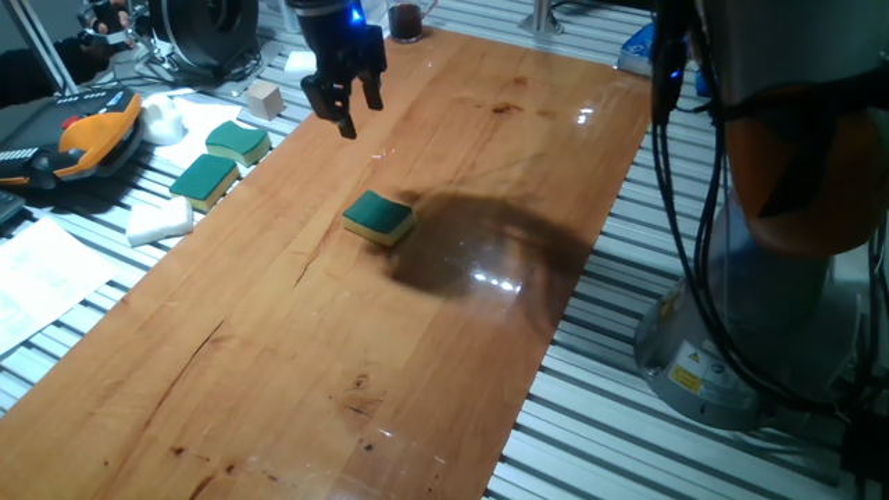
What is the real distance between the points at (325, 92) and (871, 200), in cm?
55.0
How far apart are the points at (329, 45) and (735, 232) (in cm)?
47.2
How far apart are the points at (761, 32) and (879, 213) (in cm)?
16.2
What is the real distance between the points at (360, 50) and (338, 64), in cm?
3.6
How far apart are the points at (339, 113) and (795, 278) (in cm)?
52.5
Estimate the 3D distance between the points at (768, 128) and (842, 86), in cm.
5.3
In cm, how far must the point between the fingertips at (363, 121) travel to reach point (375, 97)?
3.6
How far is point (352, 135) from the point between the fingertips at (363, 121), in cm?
4.0
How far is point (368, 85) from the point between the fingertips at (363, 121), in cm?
4.7
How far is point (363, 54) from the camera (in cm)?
77.6
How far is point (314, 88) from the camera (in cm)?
73.5
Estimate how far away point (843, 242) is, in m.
0.487
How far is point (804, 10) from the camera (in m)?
0.441
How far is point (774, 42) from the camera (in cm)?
45.9
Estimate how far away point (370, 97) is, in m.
0.853
